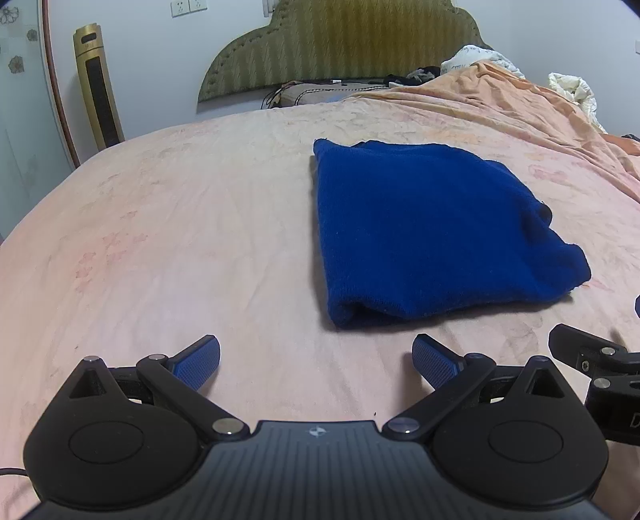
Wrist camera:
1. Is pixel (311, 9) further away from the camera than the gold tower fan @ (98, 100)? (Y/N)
Y.
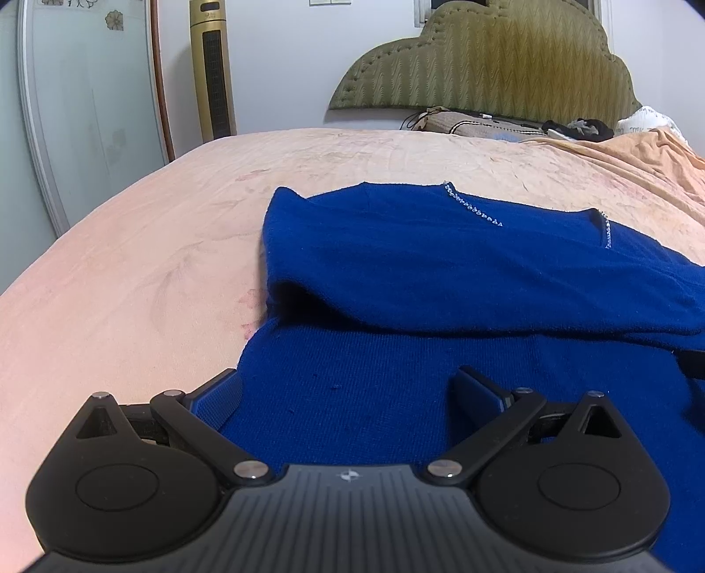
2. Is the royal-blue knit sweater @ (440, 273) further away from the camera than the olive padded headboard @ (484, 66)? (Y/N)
N.
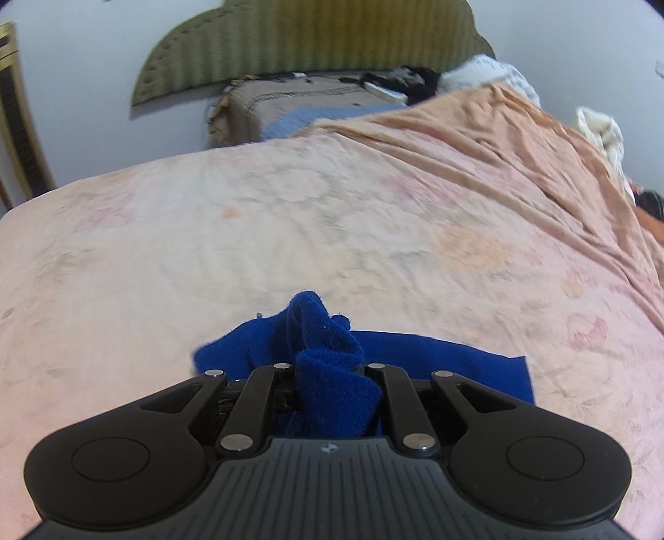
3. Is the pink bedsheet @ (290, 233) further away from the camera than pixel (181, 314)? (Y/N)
Y.
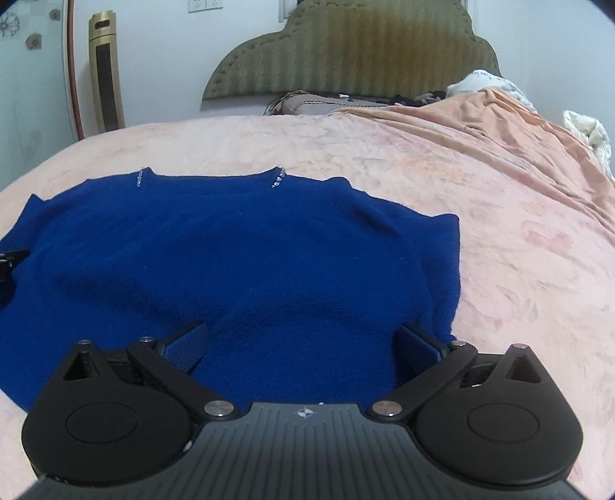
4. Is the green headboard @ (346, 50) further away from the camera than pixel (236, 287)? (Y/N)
Y.
